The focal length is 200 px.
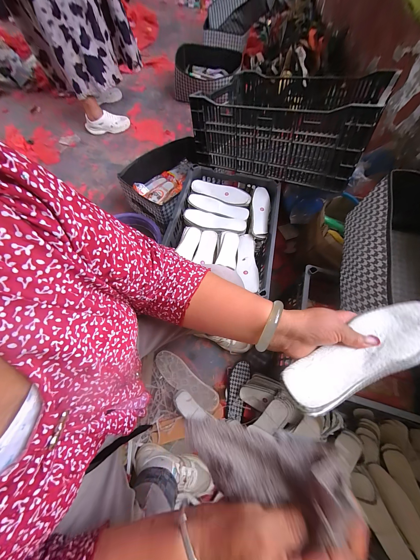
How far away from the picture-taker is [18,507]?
0.159 metres

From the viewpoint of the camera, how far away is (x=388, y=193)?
19.52 inches

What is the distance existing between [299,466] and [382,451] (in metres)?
0.649

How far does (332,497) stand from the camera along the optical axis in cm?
17.2

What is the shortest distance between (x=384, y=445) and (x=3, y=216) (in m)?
0.967

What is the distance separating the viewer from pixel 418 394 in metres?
0.645

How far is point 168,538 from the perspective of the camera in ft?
0.636

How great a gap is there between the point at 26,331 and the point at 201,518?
239 millimetres

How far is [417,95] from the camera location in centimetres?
83.1

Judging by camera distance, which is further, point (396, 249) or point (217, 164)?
point (217, 164)

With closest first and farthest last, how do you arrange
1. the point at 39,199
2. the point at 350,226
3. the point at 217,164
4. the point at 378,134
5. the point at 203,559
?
the point at 39,199 → the point at 203,559 → the point at 350,226 → the point at 217,164 → the point at 378,134

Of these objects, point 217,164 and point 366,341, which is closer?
point 366,341

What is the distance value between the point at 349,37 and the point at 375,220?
1.655m

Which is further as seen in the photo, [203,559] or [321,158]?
[321,158]

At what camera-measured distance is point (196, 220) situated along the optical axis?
75.1cm

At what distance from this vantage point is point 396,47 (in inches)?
37.49

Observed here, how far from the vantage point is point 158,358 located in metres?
0.740

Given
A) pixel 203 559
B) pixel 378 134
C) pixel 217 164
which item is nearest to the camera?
pixel 203 559

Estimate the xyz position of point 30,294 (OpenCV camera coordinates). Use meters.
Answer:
(-0.141, 0.012, 0.159)

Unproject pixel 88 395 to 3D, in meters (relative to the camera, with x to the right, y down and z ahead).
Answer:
(-0.133, 0.127, 0.222)

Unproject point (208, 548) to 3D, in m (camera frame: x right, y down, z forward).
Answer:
(-0.002, 0.239, 0.181)

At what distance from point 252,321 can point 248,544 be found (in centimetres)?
19.6

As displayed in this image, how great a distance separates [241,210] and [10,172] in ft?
2.313
